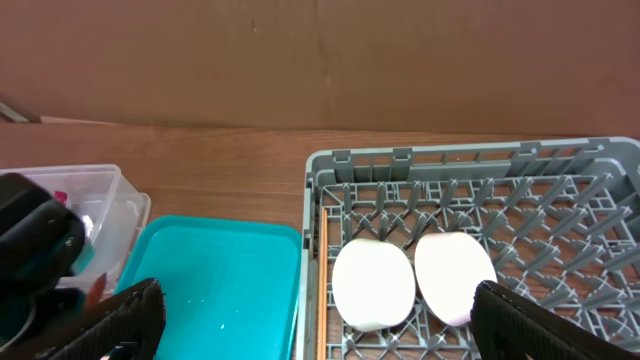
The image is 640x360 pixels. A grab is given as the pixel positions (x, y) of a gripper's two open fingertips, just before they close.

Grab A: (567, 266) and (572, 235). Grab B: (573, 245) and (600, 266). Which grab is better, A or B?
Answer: B

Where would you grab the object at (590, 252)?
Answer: [[564, 254], [604, 266]]

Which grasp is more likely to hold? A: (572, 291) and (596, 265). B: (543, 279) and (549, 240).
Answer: B

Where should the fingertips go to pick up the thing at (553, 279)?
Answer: [[532, 252], [582, 290]]

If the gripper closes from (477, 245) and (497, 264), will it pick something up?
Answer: No

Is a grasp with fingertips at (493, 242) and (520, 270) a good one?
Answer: Yes

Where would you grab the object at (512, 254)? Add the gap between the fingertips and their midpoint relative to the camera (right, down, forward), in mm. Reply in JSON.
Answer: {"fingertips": [[492, 248], [512, 269]], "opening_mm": 38, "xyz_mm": [278, 121, 484]}

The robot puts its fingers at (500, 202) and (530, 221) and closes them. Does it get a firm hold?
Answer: No

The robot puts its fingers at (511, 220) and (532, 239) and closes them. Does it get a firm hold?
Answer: No

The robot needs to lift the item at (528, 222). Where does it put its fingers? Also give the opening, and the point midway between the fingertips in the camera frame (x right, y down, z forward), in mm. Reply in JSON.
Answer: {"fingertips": [[516, 212], [549, 231]], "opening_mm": 50, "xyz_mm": [329, 67, 491]}

